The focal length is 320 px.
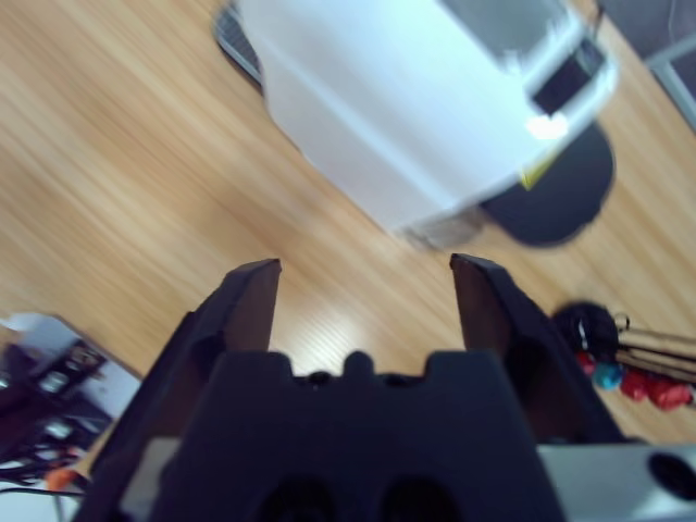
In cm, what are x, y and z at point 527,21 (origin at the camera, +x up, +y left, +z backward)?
(12.9, -8.6, -16.0)

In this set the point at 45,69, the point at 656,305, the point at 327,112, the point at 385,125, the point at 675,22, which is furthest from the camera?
the point at 675,22

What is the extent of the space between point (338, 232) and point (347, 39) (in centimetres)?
19.9

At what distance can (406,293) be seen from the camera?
1.189ft

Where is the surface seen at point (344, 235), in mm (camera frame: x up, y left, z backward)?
(44, 14, -346)

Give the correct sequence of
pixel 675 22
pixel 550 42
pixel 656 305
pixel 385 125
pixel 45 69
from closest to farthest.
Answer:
pixel 550 42 < pixel 385 125 < pixel 45 69 < pixel 656 305 < pixel 675 22

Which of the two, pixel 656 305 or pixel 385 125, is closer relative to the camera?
pixel 385 125

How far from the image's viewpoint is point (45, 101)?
11.20 inches

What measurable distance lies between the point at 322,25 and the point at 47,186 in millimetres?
297

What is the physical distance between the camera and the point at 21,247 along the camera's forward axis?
283 mm

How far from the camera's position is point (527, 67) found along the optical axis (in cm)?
14.3

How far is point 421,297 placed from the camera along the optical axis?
366mm

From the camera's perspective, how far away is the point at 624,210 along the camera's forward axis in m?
0.420

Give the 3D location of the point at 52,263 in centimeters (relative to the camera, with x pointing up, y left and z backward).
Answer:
(1.2, 27.8, -28.9)

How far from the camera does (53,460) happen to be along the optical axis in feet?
0.879

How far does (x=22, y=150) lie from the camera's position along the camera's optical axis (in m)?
0.282

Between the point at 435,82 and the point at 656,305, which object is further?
the point at 656,305

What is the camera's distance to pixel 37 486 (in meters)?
0.258

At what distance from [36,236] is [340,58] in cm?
31.6

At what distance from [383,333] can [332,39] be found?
10.65 inches

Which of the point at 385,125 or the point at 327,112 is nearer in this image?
the point at 385,125

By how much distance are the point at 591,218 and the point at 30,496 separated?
53.4 centimetres

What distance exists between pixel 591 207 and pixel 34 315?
0.458 metres
